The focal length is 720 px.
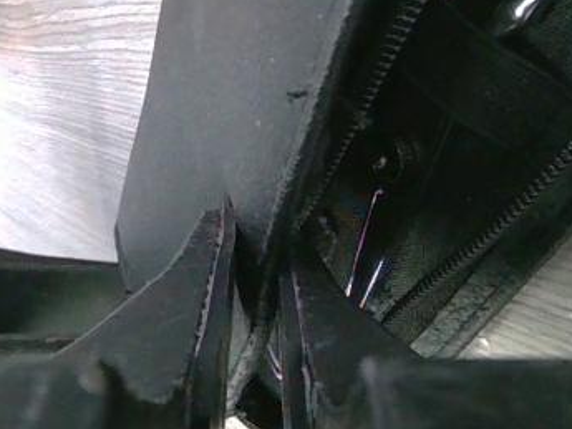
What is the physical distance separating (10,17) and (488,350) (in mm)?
258

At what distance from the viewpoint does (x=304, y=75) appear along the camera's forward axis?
12.0 cm

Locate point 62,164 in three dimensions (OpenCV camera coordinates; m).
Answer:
(-0.097, -0.022, 0.308)

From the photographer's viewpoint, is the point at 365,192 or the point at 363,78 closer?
the point at 363,78

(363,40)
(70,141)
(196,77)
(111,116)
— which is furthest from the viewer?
(70,141)

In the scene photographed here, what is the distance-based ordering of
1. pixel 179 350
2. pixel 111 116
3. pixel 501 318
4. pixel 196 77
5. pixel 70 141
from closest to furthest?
pixel 179 350
pixel 501 318
pixel 196 77
pixel 111 116
pixel 70 141

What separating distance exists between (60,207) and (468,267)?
0.24m

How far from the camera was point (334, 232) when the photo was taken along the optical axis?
156 mm

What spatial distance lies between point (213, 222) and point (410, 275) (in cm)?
4.1

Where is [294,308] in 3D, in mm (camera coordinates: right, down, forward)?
(1, 15, 113)

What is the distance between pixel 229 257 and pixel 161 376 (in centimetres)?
5.5

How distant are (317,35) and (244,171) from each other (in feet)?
0.12

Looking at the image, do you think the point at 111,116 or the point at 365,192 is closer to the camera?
the point at 365,192

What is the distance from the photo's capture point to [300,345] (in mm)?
91

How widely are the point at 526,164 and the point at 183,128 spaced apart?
8.7cm

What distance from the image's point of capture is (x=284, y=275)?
126 millimetres

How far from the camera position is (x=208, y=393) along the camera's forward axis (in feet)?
0.28

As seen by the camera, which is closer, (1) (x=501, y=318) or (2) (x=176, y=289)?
(2) (x=176, y=289)

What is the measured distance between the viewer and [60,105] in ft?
0.95

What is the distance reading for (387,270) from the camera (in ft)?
0.49

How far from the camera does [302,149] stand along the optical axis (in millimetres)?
119

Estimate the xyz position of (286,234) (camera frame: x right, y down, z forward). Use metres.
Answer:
(0.000, 0.003, 0.129)

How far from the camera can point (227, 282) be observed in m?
0.12
